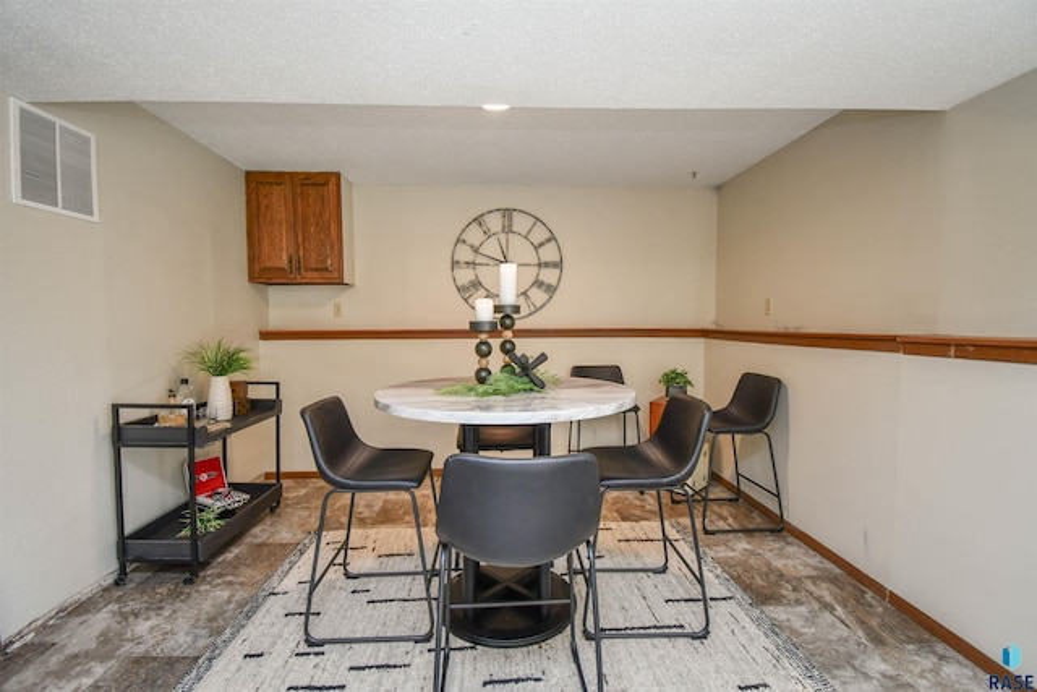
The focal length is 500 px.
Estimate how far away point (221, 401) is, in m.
2.465
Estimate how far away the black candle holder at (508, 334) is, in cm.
201.0
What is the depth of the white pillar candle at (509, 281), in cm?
193.4
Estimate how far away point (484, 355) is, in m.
1.941
